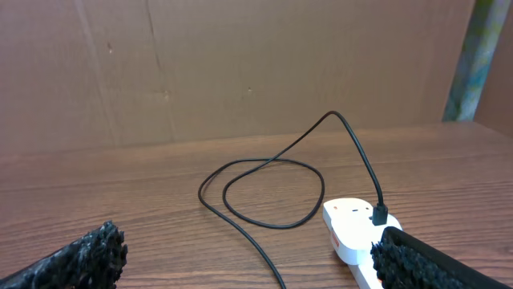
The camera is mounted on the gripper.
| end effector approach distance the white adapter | 13.0cm. |
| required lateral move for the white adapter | Right. |
